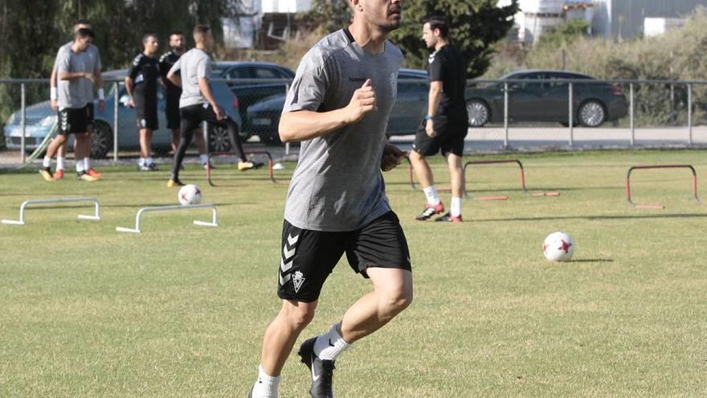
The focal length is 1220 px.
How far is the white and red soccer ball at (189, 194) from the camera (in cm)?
1482.0
